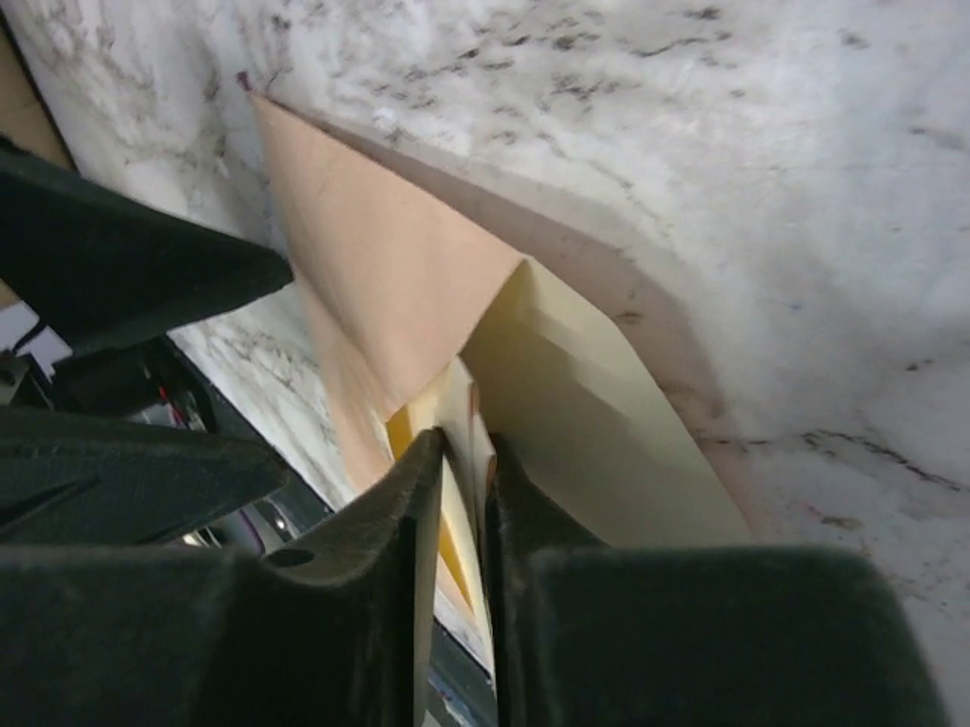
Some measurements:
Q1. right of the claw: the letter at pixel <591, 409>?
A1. yes

